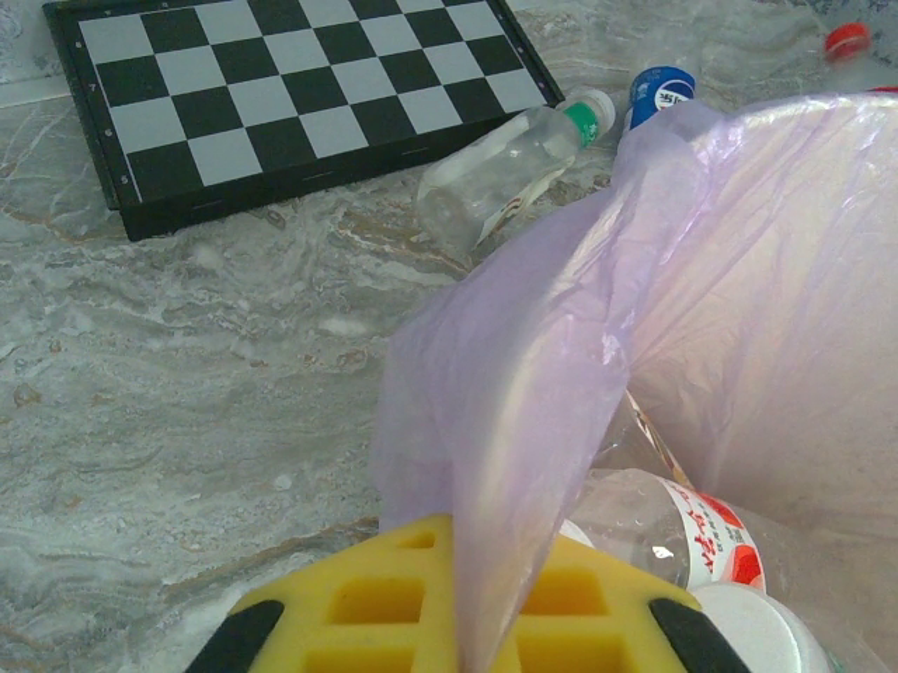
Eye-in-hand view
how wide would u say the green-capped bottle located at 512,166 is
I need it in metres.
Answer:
0.064 metres.
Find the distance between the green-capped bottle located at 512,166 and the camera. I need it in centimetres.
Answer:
42.0 centimetres.
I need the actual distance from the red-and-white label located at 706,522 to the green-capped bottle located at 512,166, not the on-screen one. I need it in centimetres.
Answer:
29.6 centimetres.
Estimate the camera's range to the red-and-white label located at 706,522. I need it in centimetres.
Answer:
20.9 centimetres.
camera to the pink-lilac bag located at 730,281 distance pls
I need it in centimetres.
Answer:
17.8 centimetres.
